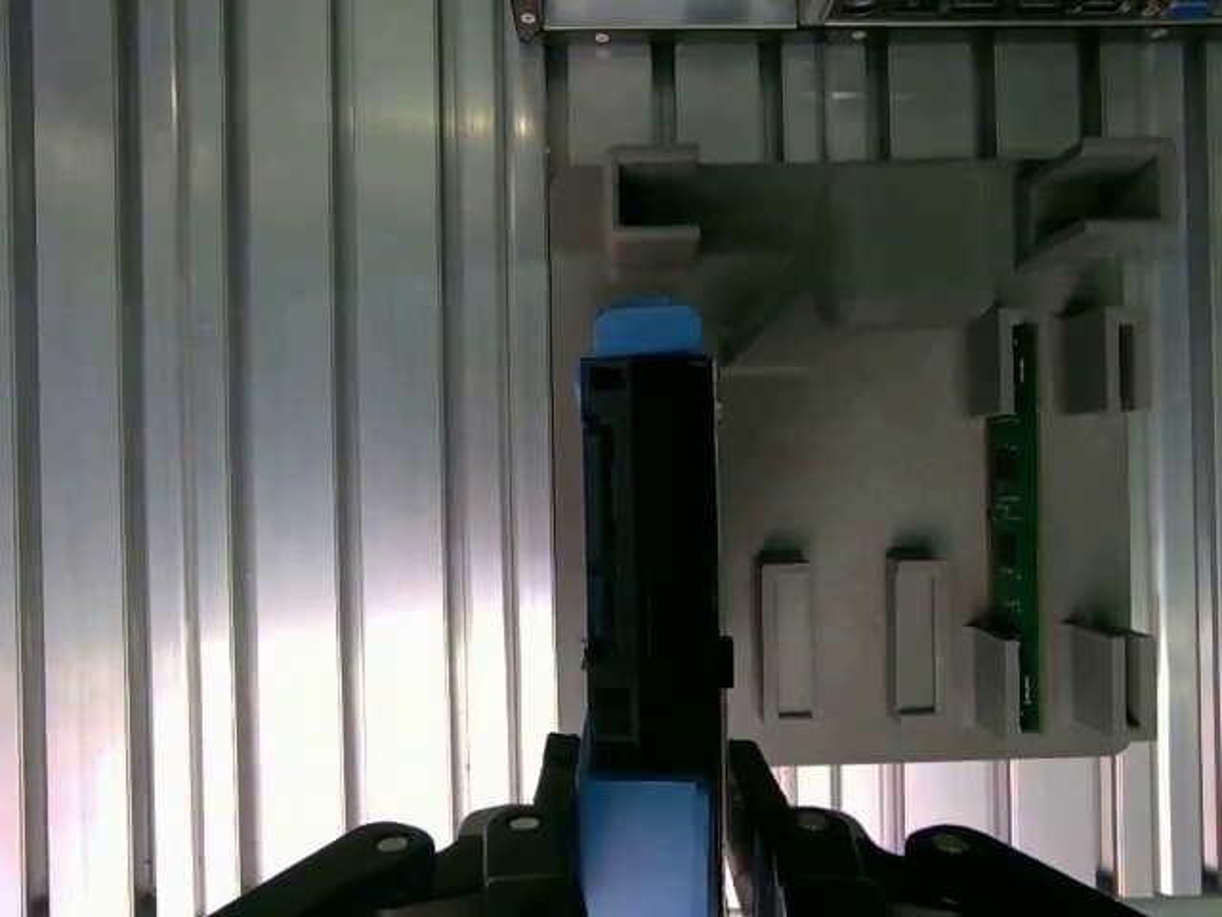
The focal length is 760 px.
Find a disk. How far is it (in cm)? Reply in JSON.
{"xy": [650, 554], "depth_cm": 11.9}
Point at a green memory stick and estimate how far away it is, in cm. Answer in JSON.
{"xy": [1009, 516], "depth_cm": 25.9}
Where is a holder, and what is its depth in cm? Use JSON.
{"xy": [860, 438], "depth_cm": 27.2}
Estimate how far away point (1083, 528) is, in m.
0.272
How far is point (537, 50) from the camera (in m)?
0.279
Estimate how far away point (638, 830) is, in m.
0.119
